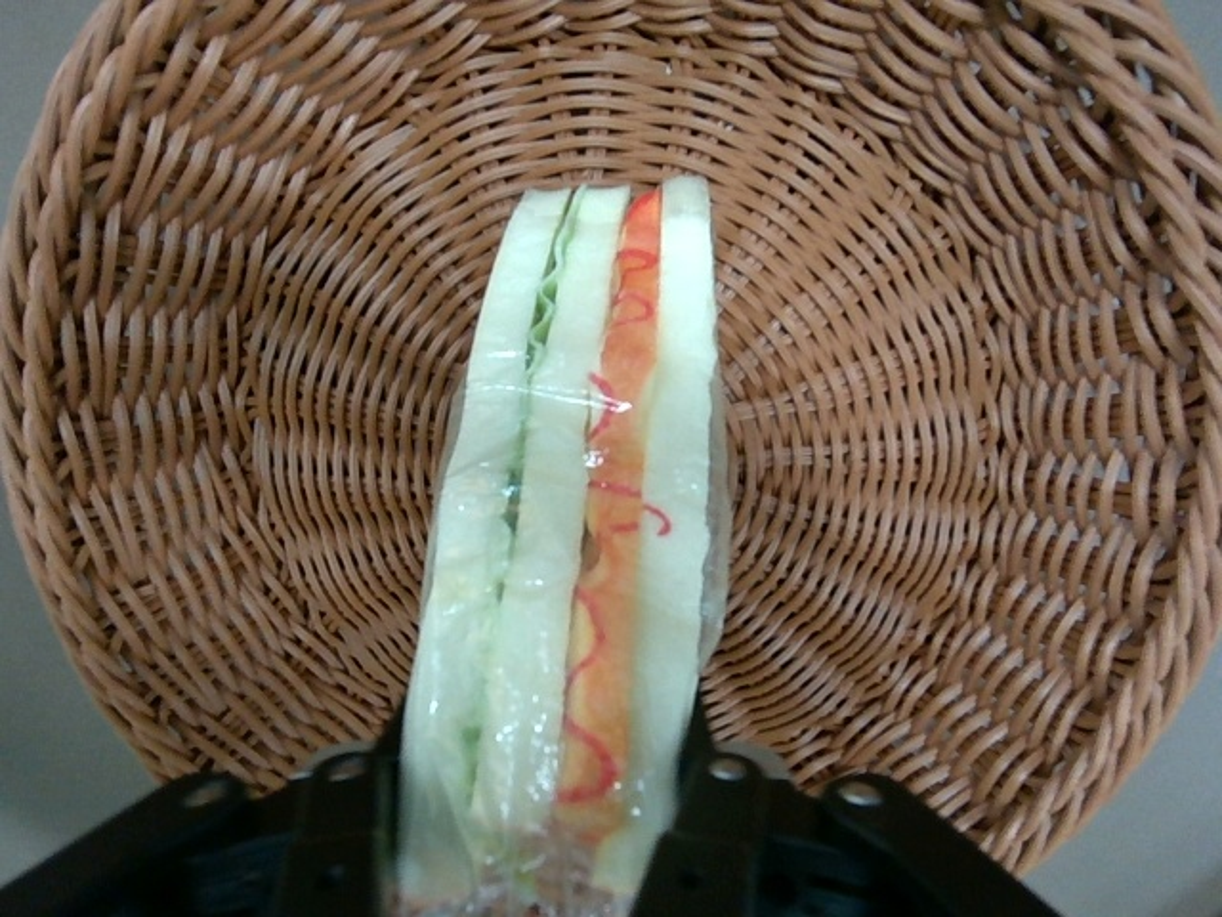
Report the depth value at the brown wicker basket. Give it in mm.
194 mm
